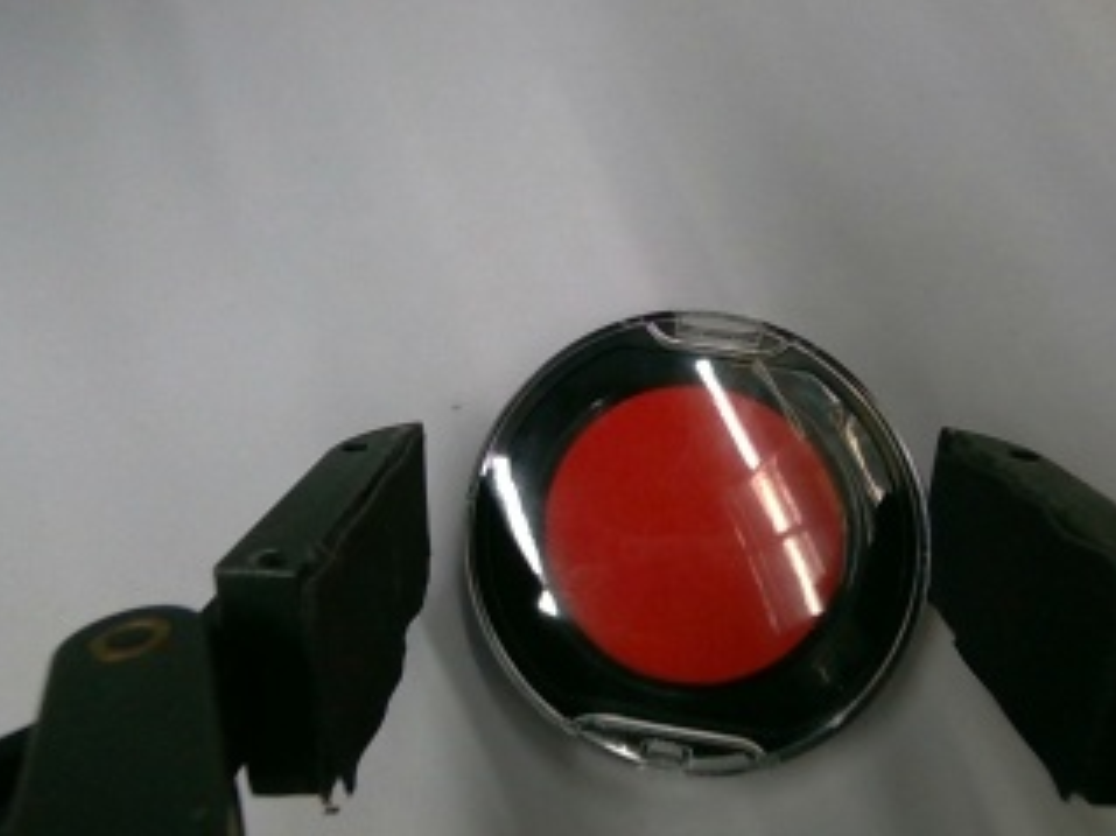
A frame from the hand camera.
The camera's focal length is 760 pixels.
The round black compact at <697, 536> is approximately 6.1 centimeters in width.
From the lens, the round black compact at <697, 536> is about 10.5 centimeters away.
